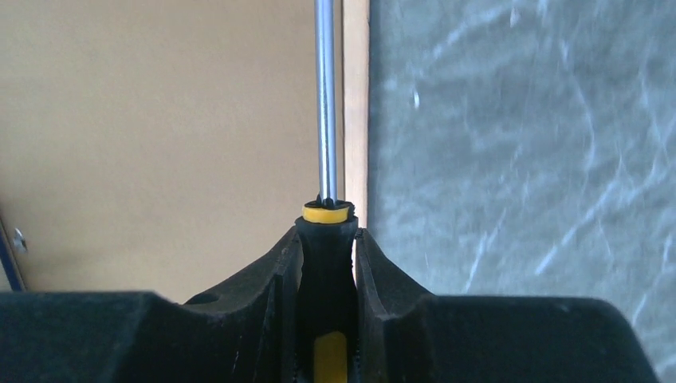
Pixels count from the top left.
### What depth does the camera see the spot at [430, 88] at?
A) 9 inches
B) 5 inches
A

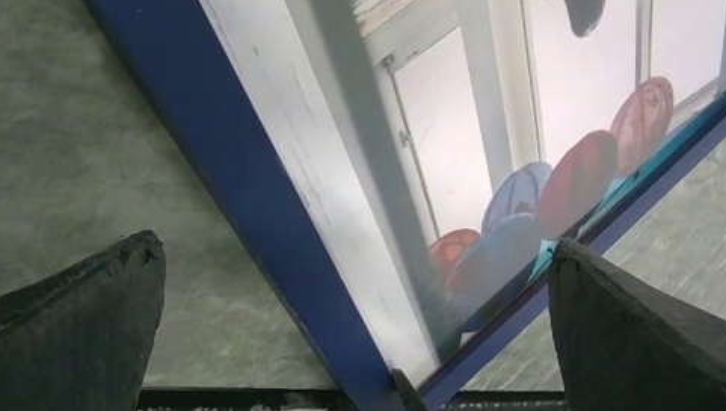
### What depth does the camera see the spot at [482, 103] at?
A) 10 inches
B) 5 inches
A

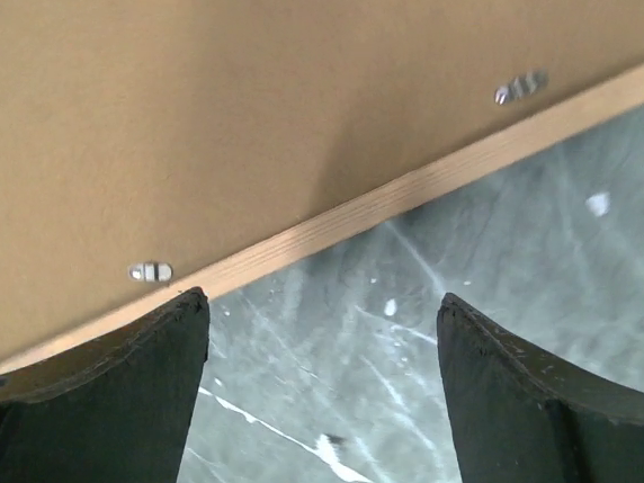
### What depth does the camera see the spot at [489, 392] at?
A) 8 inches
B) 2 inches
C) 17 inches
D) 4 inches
D

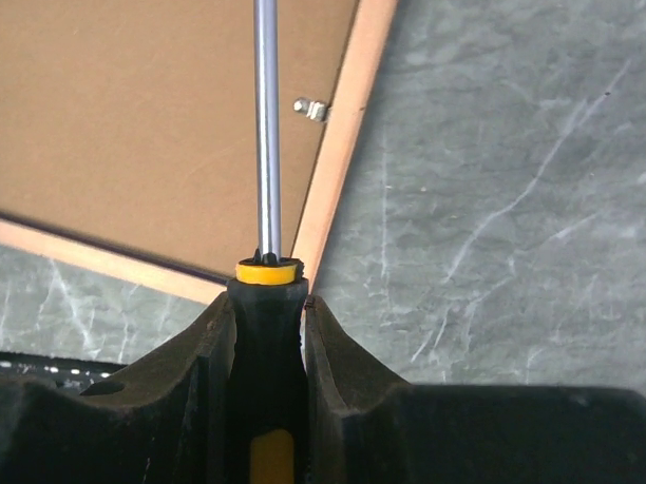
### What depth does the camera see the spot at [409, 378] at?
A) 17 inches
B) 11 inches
B

